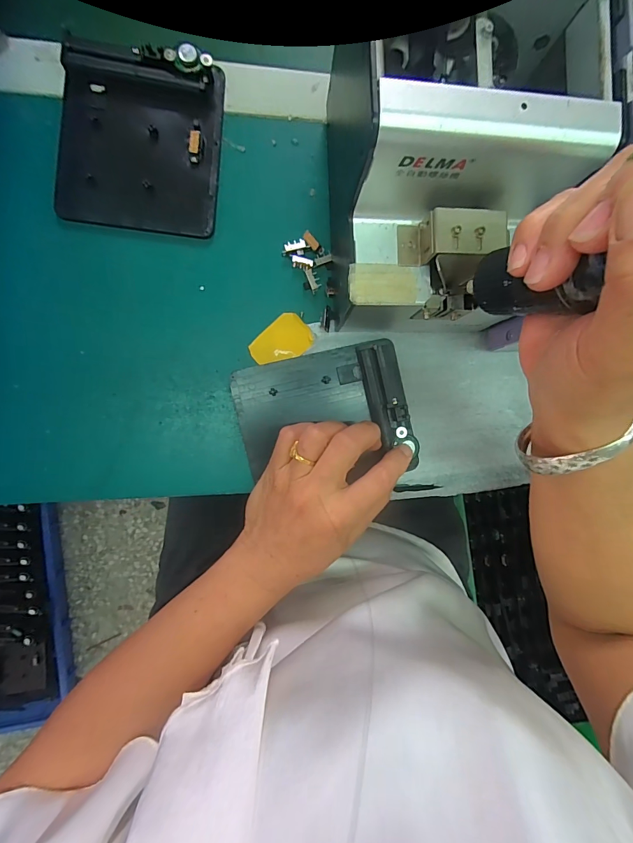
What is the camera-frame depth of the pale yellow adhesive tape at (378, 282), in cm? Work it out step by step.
Edge pixels: (348, 286), (418, 288)
Physical size across the view ~ 4.3 cm
Size in the image = sqrt((418 - 348)**2 + (288 - 286)**2) = 70 px
Focal length ~ 380 px
Distance = focal length * physical size / size in the image = 380 * 4.3 / 70 = 23.3 cm
